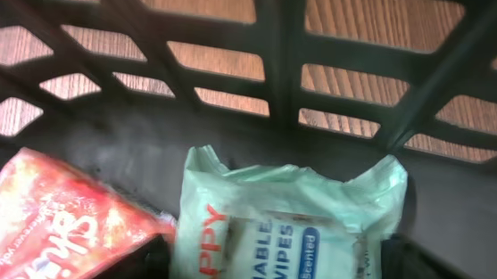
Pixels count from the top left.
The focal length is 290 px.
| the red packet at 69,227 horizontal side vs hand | left |
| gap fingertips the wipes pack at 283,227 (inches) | 0.6 |
